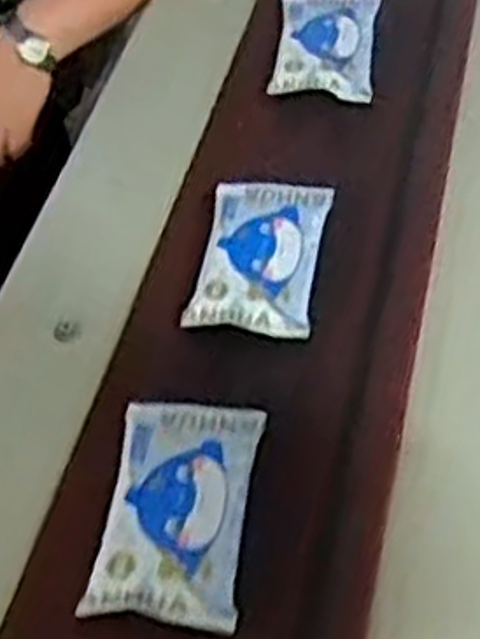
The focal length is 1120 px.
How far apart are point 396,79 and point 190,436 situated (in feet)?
1.366

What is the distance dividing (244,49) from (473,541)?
50.6cm

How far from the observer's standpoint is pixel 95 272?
789 millimetres

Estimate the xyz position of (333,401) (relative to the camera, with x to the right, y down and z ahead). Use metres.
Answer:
(0.062, 0.054, 0.742)

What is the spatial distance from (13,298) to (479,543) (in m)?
0.352

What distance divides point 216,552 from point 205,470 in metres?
0.055

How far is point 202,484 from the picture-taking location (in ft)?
2.198

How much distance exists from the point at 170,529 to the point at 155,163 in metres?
0.340

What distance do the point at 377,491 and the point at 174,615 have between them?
6.99 inches

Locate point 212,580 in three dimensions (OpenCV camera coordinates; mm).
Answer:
(-15, 145, 632)

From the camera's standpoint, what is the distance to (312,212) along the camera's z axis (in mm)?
825

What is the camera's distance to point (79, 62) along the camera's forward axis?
121.8 cm

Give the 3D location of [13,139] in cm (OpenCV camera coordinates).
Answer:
(-20.7, -16.5, 101.7)

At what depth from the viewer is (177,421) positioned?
27.94 inches

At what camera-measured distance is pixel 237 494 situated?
0.664 meters

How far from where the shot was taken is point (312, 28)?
98.1 centimetres

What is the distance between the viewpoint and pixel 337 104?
3.062ft

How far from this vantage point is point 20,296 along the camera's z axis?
780 millimetres
